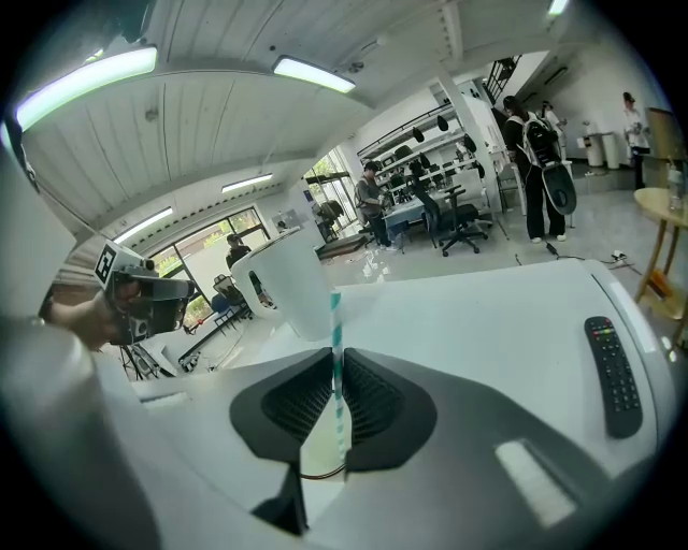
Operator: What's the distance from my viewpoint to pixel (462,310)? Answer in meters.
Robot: 0.246 m.
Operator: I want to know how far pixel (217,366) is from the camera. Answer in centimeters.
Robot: 208.3 cm.
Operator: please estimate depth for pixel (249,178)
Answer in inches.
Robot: 110.8 in.
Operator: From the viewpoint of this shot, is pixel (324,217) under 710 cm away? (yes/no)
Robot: Yes.
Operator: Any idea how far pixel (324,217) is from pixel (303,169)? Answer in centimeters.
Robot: 159.7 cm.
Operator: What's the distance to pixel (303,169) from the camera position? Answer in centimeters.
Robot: 406.5 cm.
